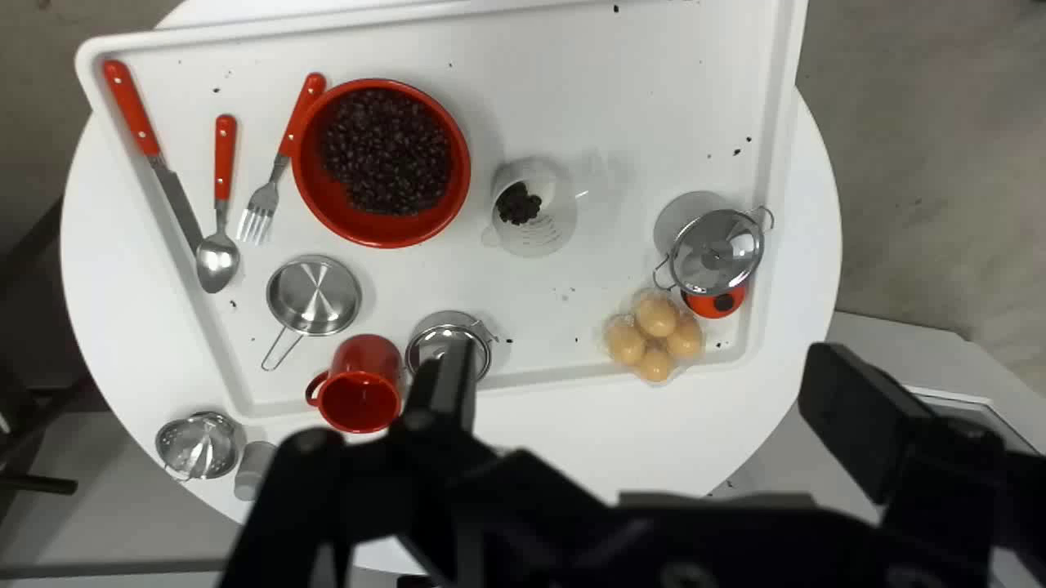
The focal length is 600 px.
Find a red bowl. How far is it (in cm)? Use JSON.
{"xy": [359, 224], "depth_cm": 59.4}
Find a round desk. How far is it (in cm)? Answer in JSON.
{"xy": [638, 433], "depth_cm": 79.4}
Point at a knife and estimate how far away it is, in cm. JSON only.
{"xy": [166, 179], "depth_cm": 59.3}
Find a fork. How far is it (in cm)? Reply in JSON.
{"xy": [264, 195], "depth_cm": 60.8}
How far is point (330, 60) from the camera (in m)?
0.550
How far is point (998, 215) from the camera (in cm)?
158.7
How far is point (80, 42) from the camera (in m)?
1.199
